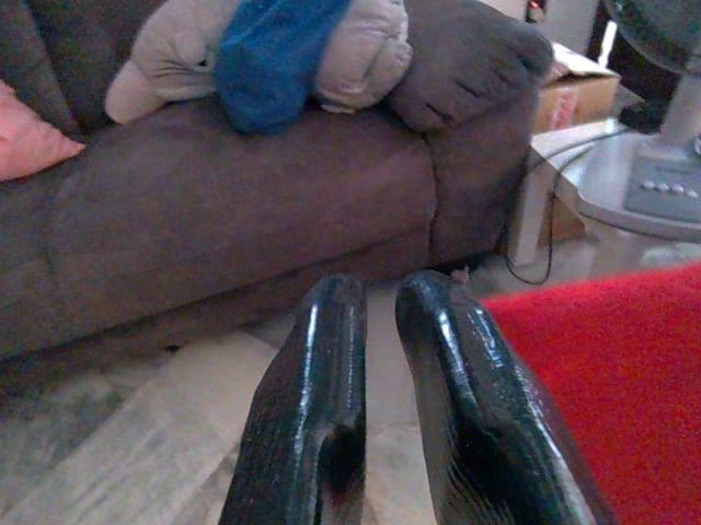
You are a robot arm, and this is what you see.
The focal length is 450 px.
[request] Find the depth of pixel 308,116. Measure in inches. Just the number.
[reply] 31.8
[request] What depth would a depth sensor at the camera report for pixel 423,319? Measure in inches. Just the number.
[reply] 3.1
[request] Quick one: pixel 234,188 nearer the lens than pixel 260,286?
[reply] Yep
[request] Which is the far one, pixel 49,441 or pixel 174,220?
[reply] pixel 49,441
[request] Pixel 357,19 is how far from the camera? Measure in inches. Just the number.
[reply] 28.2
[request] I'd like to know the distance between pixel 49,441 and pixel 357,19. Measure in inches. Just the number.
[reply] 38.8
